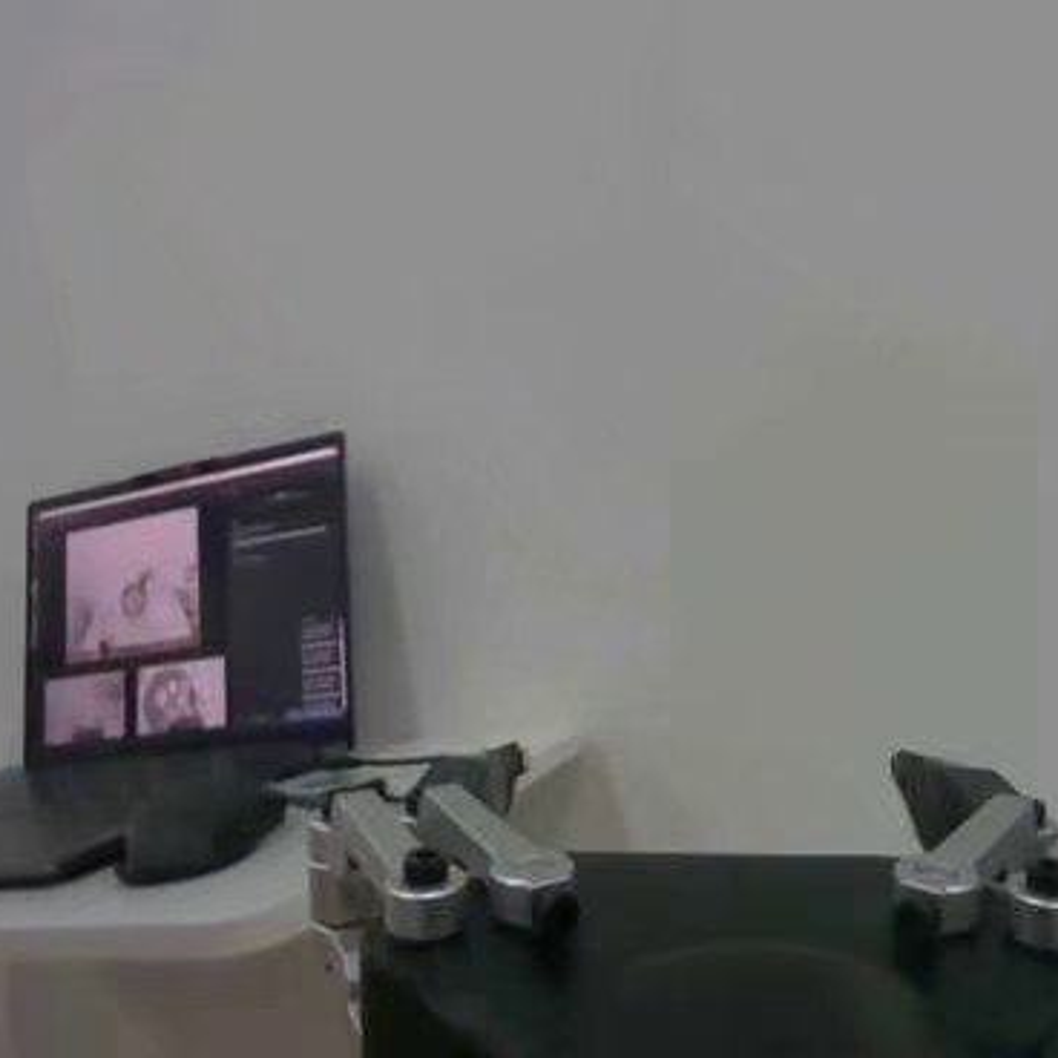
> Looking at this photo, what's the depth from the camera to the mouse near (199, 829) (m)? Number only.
0.462
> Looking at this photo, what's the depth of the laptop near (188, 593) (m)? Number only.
0.770
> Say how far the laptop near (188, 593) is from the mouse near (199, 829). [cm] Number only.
36.2
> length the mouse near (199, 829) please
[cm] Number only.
7.7
